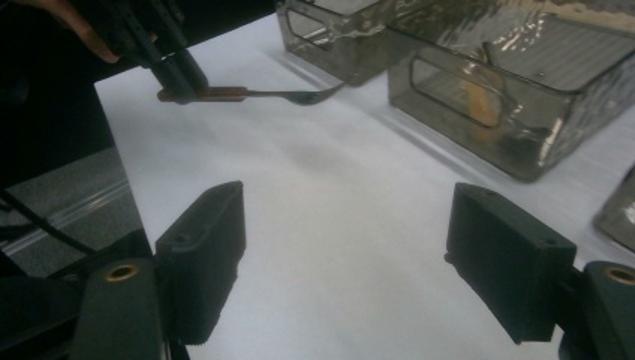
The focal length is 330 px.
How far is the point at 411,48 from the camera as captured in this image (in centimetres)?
25.5

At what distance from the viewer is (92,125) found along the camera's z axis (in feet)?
4.118

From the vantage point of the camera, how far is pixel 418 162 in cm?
26.3

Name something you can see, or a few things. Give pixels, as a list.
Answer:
- clear bins [478, 68]

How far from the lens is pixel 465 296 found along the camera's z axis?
0.612ft

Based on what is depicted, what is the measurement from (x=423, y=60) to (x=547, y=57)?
0.176 m

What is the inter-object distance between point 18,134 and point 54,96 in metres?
0.217

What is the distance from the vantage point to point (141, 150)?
1.089 feet

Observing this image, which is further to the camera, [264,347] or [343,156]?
[343,156]

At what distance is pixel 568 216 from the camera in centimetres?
21.0

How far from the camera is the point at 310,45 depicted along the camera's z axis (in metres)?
0.374

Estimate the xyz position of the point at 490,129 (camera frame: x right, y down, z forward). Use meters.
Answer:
(0.123, -0.036, 0.231)

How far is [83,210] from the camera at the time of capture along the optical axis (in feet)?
3.992

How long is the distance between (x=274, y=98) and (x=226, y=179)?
122 millimetres

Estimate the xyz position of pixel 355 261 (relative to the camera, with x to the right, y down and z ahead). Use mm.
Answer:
(25, 53, 212)

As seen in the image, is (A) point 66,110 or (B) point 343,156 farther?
(A) point 66,110

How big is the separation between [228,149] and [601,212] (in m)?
0.286

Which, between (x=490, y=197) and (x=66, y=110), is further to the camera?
(x=66, y=110)
